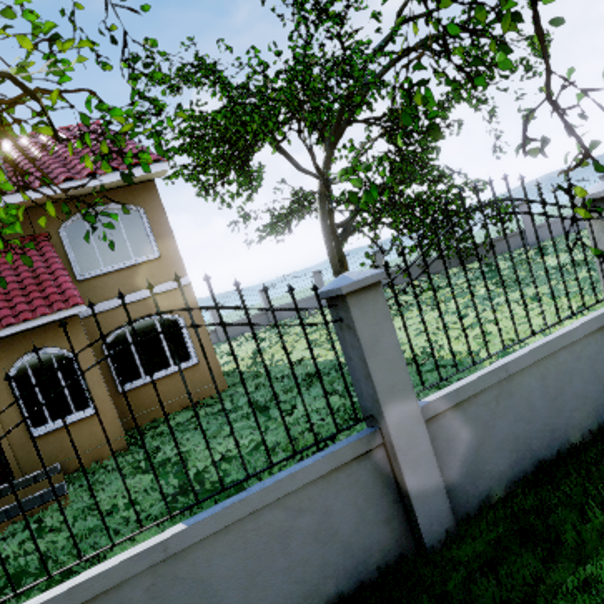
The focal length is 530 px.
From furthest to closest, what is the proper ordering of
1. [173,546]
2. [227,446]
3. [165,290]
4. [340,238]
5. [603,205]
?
1. [340,238]
2. [165,290]
3. [227,446]
4. [603,205]
5. [173,546]

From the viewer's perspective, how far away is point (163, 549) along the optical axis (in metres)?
3.73

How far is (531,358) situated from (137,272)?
1072 centimetres

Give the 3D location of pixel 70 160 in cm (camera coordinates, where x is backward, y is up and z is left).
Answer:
(-1403, 363, 607)

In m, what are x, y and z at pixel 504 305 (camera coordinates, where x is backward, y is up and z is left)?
(-13.86, -0.15, -5.14)

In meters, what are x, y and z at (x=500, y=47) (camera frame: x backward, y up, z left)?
(-4.22, 1.87, -1.47)

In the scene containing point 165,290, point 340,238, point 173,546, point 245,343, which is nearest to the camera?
point 173,546

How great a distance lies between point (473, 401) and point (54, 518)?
6.70 m

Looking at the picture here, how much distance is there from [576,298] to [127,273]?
10.8 m

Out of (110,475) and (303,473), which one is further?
(110,475)

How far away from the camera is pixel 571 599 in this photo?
11.2 ft

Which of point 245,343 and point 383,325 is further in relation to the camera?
point 245,343

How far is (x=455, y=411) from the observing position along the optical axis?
5120 millimetres

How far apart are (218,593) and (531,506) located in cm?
299

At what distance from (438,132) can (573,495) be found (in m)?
3.36

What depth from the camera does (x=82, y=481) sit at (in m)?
10.1

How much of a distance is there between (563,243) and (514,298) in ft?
34.6

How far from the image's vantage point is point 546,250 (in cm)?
2413

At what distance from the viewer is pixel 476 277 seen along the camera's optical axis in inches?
897

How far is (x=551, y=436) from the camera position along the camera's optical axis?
568 centimetres

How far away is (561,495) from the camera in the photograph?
16.1 feet

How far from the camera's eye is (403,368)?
4.74 m

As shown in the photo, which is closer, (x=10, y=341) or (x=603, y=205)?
(x=603, y=205)
